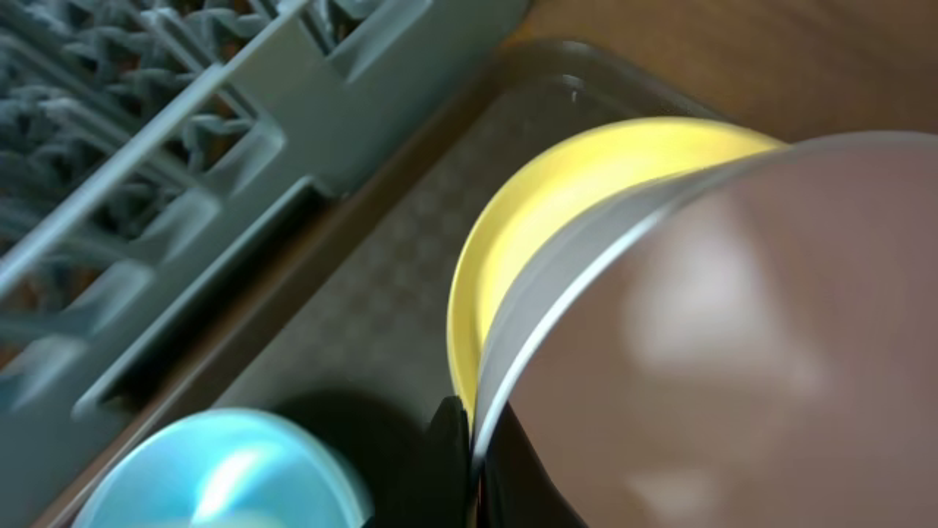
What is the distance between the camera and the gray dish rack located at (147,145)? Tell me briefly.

Approximately 16.4 centimeters.

